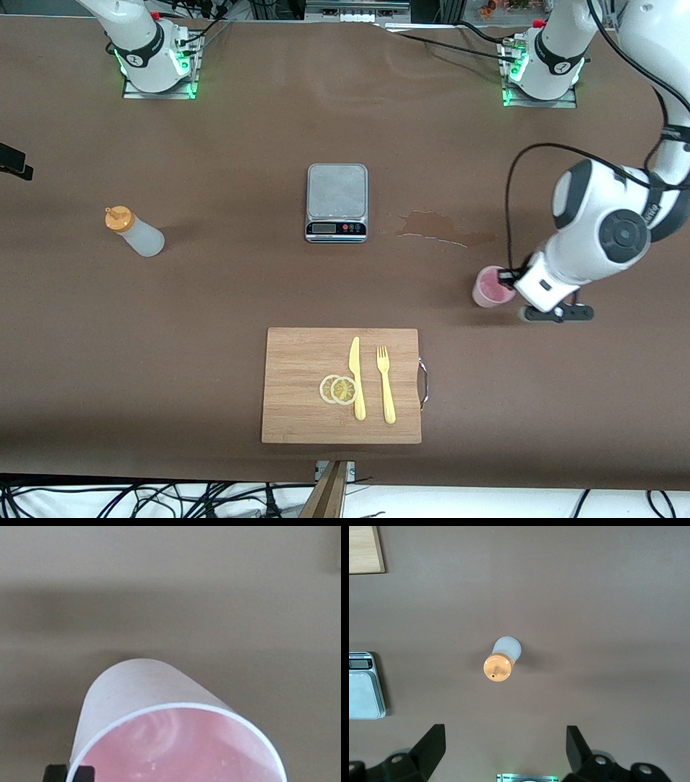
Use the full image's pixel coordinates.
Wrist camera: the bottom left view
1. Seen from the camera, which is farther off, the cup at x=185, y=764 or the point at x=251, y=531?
the point at x=251, y=531
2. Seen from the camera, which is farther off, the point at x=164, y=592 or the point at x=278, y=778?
the point at x=164, y=592
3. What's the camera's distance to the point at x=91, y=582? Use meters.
0.263 m
